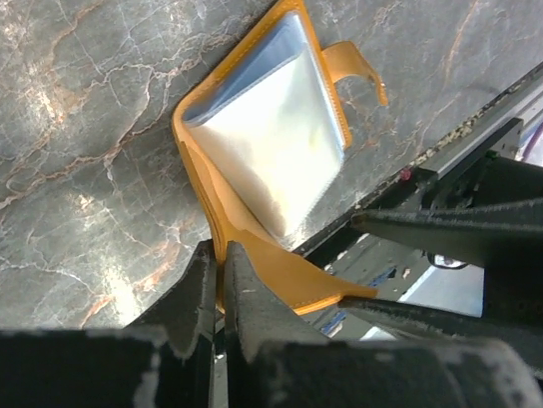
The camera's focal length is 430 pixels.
camera to pixel [402, 2] distance pls
In millimeters, please. No need to be exact.
It's roughly 266 millimetres from the lens.
Pick the farther one: pixel [408, 242] or pixel [501, 136].
Pixel [501, 136] is the more distant one.
Depth estimate for pixel [242, 166], please. In millimeters, please. No need to be exact.
Looks like 194 millimetres.
